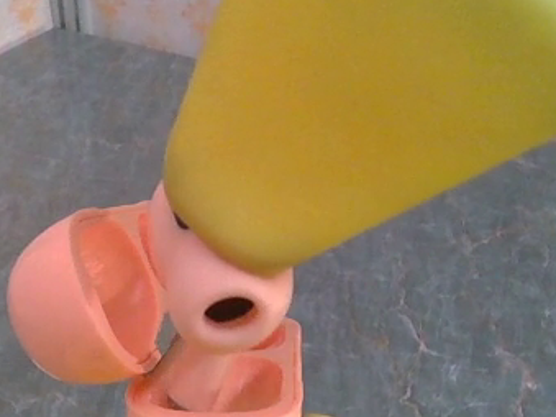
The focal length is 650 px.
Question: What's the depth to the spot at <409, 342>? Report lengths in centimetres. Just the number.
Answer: 43.3

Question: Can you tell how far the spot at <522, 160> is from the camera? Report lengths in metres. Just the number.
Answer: 0.641

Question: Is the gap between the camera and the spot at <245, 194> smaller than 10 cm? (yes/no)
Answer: Yes.

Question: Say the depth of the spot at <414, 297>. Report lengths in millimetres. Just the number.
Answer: 468

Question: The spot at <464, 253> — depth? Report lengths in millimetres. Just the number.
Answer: 515

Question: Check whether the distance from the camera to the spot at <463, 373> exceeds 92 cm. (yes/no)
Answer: No.

